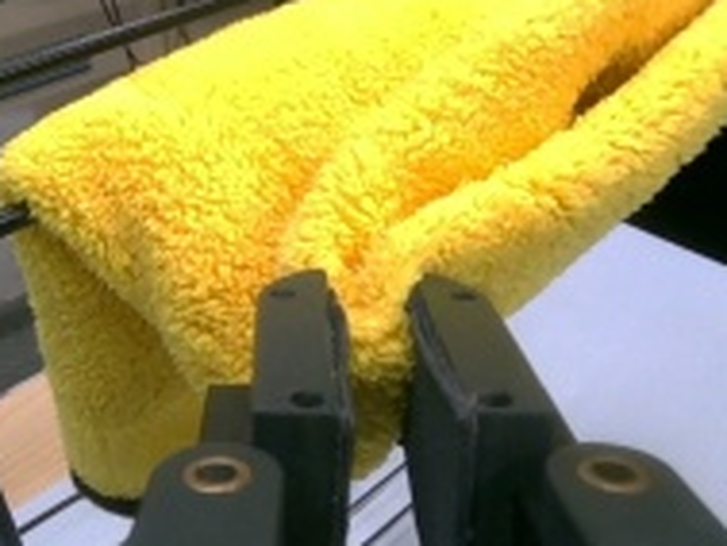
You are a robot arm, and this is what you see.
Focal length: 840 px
closer: the point at <263, 217> or the point at <359, 513>	the point at <263, 217>
the point at <44, 24> distance from viewpoint	55.8 in
deeper object, the point at <559, 117> vs the point at <505, 359>	the point at <559, 117>
